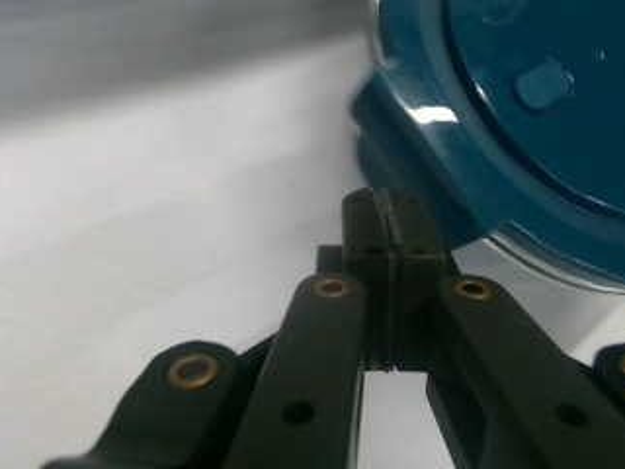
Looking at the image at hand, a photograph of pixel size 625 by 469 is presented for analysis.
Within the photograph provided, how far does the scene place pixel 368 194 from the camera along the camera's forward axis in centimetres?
11.6

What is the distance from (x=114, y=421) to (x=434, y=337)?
55 millimetres

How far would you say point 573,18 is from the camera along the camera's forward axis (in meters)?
0.127

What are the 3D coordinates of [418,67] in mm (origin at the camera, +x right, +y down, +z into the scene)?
(27, -43, 107)

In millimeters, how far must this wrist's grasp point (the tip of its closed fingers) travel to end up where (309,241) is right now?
53

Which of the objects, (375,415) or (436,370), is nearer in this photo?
(436,370)

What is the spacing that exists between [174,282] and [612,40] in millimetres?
163

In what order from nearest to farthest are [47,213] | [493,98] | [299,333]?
[299,333], [493,98], [47,213]

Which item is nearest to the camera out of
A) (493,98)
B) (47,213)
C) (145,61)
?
(493,98)

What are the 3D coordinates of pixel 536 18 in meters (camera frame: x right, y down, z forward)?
(0.067, -0.065, 0.122)

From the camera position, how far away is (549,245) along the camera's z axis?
0.101 meters

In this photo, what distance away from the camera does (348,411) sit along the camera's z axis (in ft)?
0.173

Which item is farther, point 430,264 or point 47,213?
point 47,213

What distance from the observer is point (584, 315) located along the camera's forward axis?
180mm

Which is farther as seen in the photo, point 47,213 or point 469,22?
point 47,213

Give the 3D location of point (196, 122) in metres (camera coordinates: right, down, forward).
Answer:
(-0.042, -0.041, 0.160)

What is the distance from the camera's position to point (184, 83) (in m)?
0.164

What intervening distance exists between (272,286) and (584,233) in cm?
9.7

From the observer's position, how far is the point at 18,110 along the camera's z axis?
14.5 cm

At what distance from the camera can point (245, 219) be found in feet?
0.504

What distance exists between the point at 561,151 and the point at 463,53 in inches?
1.47

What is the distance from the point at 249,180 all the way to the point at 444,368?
105mm

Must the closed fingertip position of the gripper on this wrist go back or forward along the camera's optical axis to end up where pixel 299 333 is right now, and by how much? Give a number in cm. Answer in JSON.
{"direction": "back", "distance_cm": 3.9}

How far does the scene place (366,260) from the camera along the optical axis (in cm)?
8.4

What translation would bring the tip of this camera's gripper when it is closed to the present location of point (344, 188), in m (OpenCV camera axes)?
(-0.001, -0.014, 0.061)

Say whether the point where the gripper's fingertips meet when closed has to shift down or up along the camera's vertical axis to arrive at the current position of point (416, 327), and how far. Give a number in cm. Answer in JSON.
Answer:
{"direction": "down", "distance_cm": 2.3}

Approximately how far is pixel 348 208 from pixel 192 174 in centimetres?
7.3
